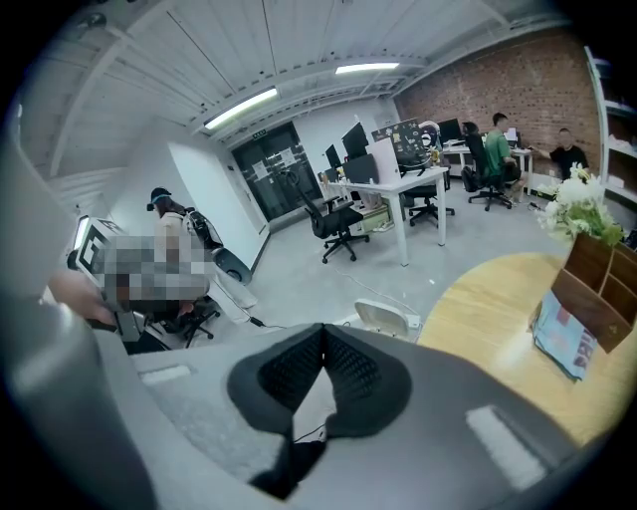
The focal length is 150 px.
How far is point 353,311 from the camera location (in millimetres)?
1138

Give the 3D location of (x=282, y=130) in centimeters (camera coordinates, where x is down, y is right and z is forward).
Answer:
(-318.2, -107.3, 332.7)

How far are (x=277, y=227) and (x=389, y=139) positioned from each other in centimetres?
376.3

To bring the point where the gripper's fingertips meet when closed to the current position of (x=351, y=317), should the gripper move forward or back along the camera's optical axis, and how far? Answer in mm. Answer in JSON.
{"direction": "forward", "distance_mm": 991}

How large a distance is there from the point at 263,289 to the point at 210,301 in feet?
3.717

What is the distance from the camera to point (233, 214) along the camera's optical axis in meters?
2.542

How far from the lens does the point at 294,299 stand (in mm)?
1525

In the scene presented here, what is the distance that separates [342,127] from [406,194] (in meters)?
3.208

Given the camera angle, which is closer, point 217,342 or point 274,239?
point 217,342

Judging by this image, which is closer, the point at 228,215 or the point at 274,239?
the point at 228,215

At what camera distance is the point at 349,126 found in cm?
338.7

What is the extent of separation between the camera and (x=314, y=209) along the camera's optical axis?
1.542 m

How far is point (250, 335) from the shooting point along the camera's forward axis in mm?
1286

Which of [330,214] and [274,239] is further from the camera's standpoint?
[274,239]

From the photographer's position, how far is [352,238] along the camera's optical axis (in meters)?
1.910

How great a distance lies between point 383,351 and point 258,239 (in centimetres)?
351.4

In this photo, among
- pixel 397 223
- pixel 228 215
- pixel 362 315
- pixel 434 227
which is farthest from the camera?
pixel 228 215

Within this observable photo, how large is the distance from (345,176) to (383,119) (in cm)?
361.4

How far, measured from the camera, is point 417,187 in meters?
1.621

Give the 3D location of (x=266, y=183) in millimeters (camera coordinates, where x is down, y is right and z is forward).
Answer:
(-1878, -1589, 3911)

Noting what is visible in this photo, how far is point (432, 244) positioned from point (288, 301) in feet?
5.408

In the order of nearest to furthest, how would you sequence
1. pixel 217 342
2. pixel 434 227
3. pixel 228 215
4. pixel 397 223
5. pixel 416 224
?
pixel 397 223, pixel 217 342, pixel 434 227, pixel 416 224, pixel 228 215

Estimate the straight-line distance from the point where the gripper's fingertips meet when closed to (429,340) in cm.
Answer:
24.8

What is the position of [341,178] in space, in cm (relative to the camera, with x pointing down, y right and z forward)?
(-101.1, 27.8, 200.4)

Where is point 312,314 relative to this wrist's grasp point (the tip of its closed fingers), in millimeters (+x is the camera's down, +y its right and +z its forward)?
(520, -85, 1167)

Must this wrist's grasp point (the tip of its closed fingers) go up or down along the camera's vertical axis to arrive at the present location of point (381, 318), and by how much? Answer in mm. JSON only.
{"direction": "down", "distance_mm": 176}

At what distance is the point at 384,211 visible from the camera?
78.99 inches
